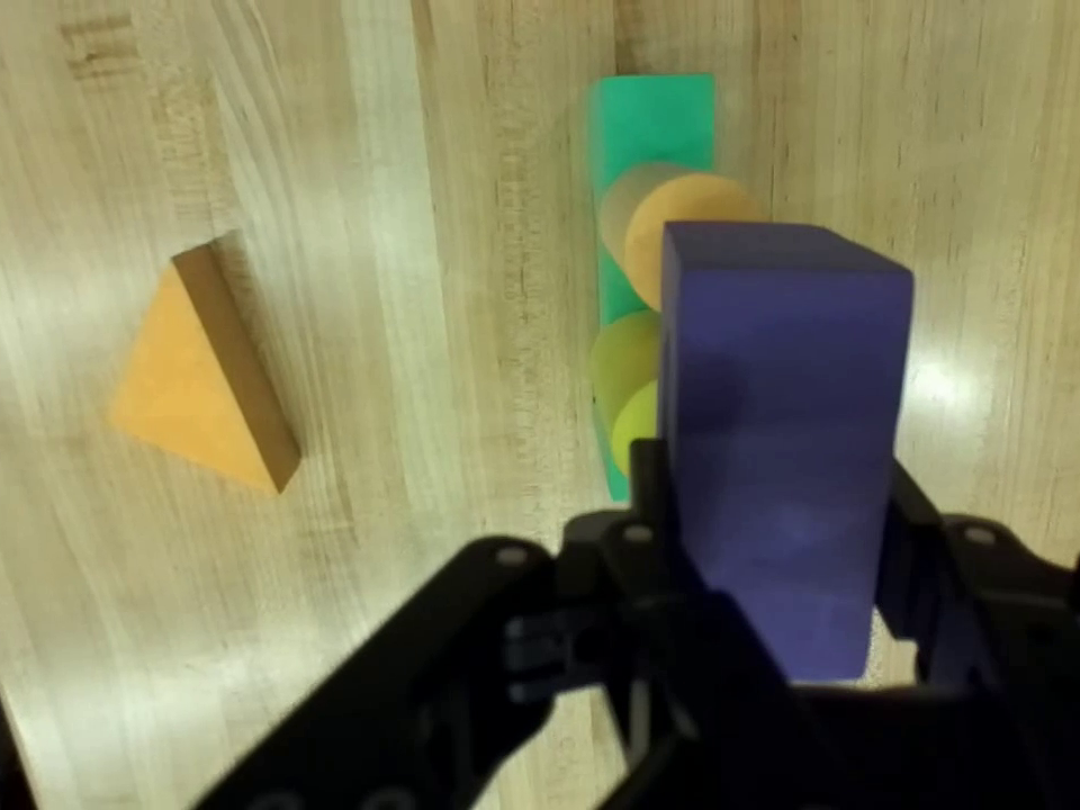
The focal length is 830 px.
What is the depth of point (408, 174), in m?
0.35
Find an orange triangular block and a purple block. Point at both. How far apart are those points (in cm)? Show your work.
Orange triangular block: pixel (191, 388), depth ≈ 32.7 cm
Purple block: pixel (793, 428), depth ≈ 14.1 cm
Difference across the image ≈ 19.8 cm
Depth difference = 32.7 − 14.1 = 18.6 cm
Distance = √(difference across the image² + depth difference²) = √(19.8² + 18.6²) = 27.2 cm
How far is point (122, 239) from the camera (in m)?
0.34
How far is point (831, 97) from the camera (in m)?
0.35
